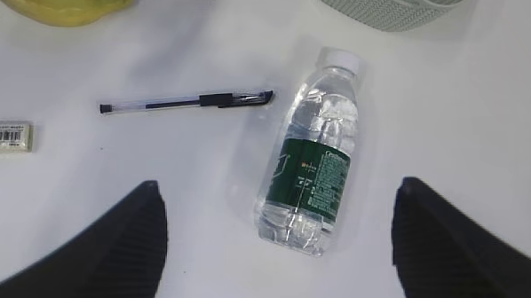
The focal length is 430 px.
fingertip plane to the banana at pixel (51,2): 0.266 meters
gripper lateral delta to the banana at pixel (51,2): left by 0.180 meters
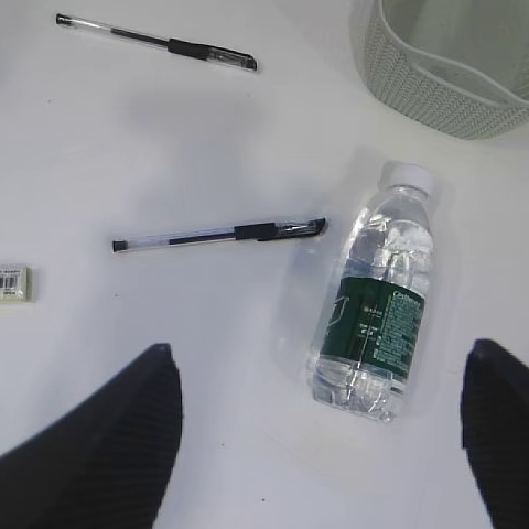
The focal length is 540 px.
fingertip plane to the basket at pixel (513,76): 0.386 meters
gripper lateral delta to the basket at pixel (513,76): right by 0.176 meters
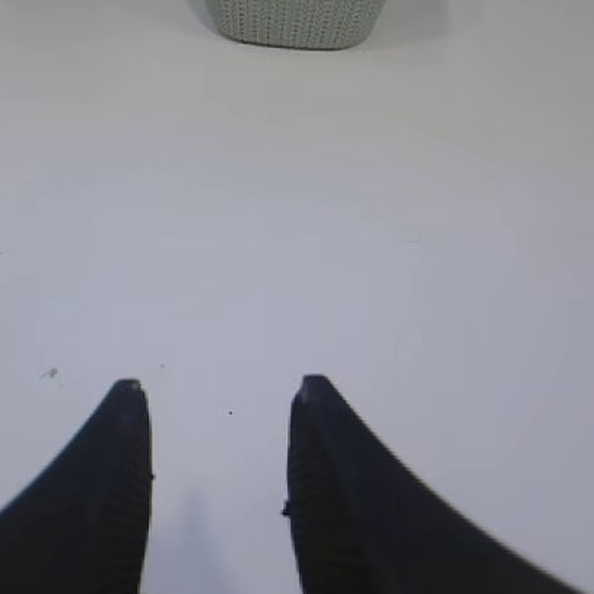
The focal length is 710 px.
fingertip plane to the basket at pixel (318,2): 0.427 meters
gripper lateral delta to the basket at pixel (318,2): right by 0.080 meters
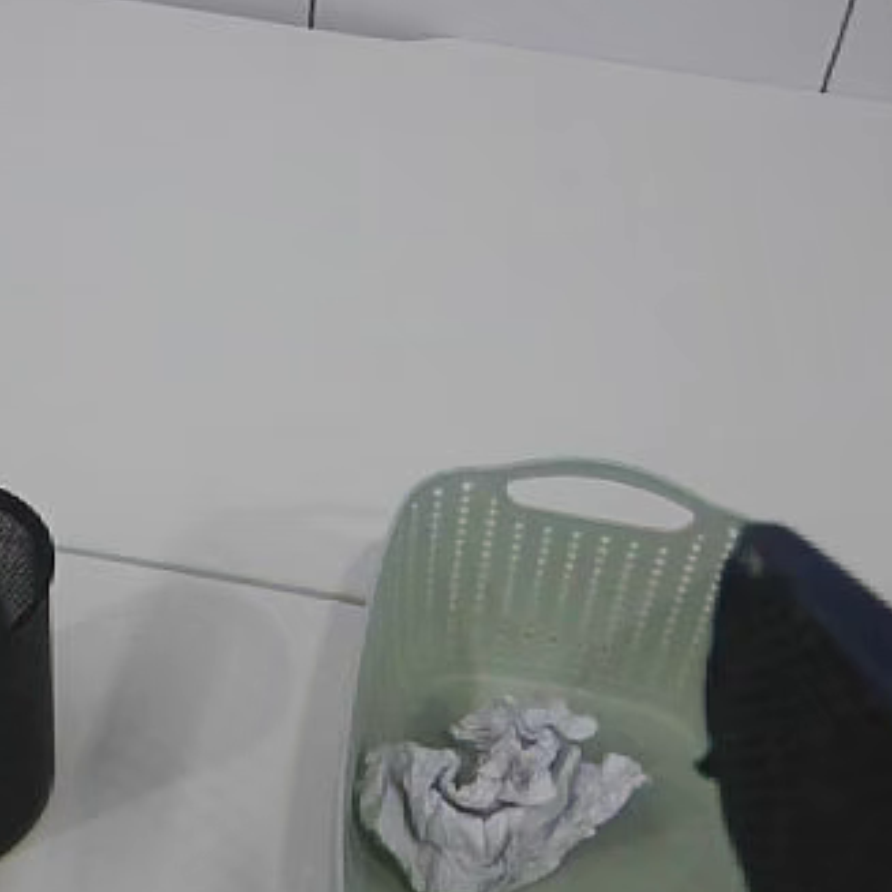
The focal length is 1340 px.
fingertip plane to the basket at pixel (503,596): 0.319 meters
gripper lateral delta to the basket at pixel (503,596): right by 0.064 meters
